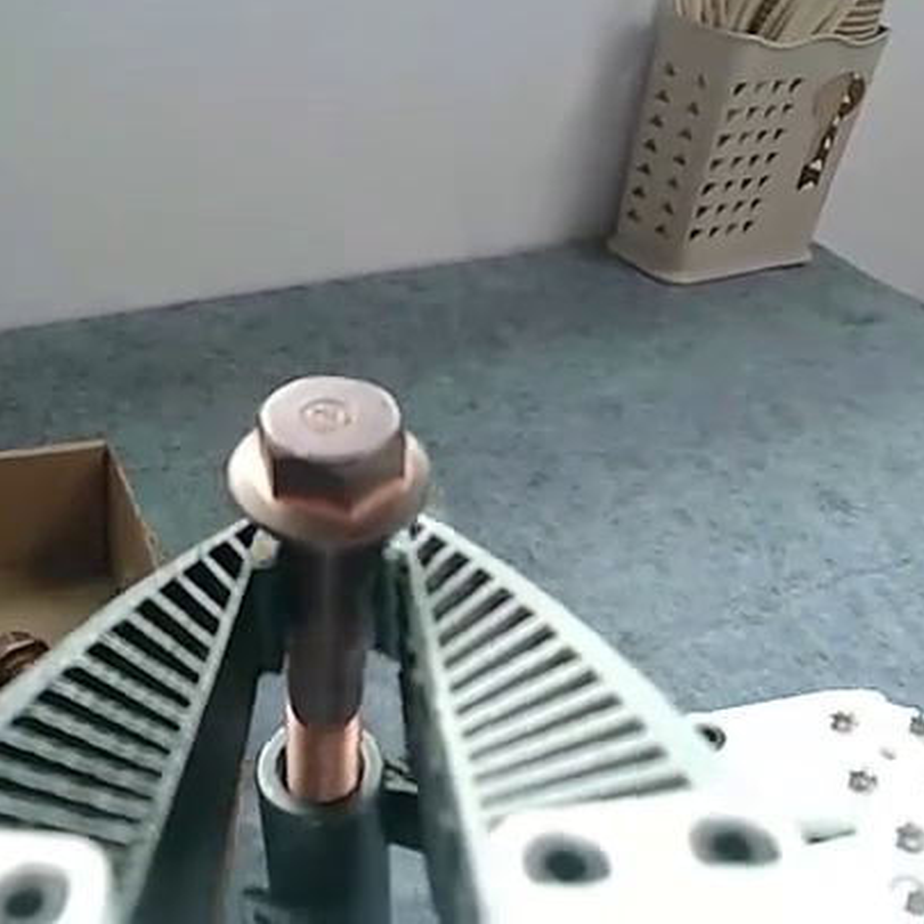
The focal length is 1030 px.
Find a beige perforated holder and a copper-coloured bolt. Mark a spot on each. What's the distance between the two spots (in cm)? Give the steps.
Beige perforated holder: pixel (749, 115), depth ≈ 62.0 cm
Copper-coloured bolt: pixel (327, 450), depth ≈ 11.0 cm
Gap in the image plane ≈ 29.5 cm
Depth gap = 62.0 - 11.0 = 51.0 cm
Total distance = √(gap in the image plane² + depth gap²) = √(29.5² + 51.0²) = 58.9 cm
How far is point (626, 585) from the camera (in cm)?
41.1
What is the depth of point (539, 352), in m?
0.568
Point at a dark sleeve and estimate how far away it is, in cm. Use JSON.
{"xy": [300, 833], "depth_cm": 14.0}
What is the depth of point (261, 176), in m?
0.550
